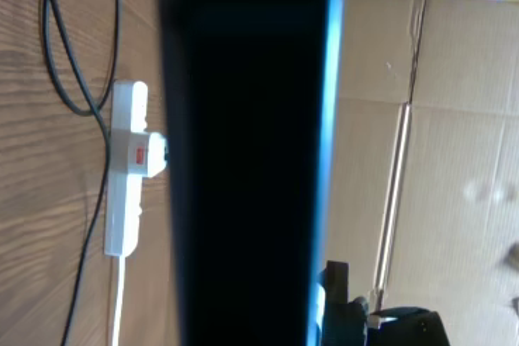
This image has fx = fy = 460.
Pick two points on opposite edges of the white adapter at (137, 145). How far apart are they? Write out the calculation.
Physical span ≈ 20.4 cm
Edge pixels: (133, 250), (141, 81)
Span in pixels = √((141 - 133)² + (250 - 81)²) = 169 px
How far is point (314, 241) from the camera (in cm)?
5.6
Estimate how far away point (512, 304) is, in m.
0.930
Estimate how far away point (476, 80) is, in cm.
87.4
